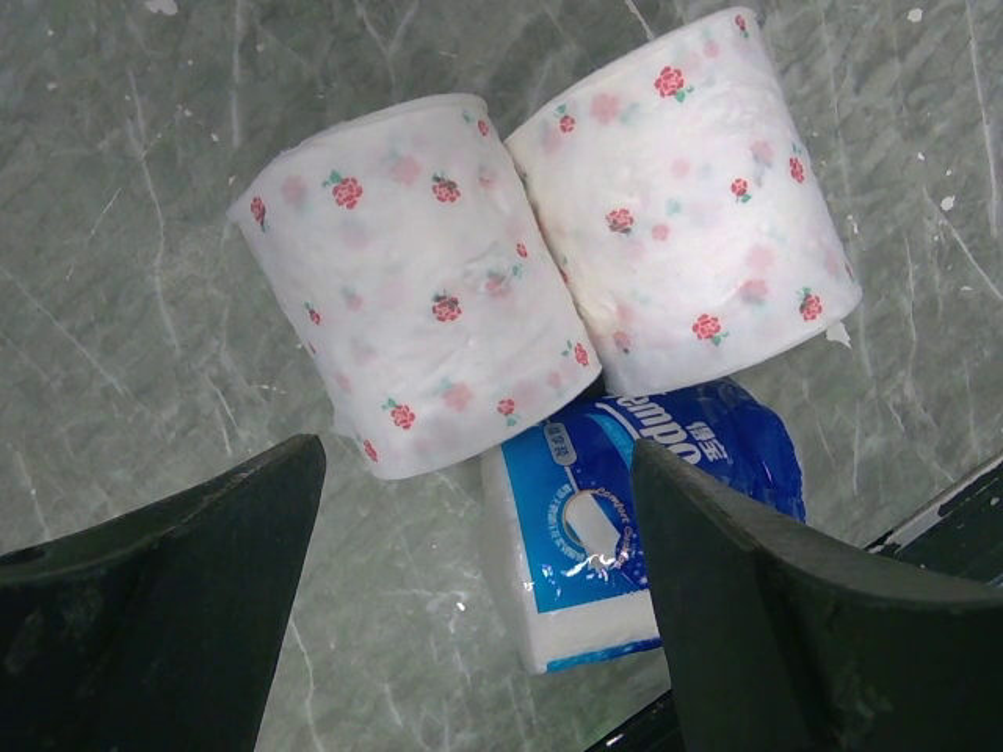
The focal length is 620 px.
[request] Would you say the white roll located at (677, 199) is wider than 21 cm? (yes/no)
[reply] no
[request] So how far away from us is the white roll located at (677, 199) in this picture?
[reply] around 207 mm
